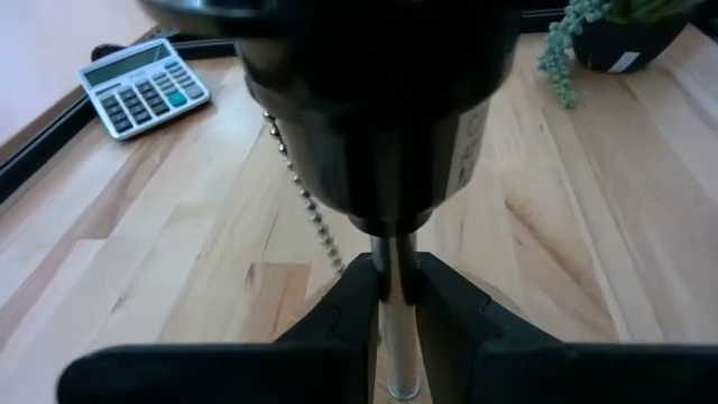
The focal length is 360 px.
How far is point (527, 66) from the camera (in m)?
0.407
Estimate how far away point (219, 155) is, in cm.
36.7
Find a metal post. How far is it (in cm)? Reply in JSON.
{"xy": [393, 248], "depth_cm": 8.4}
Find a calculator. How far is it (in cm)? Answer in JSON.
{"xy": [143, 88], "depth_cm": 44.8}
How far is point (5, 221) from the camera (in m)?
0.341
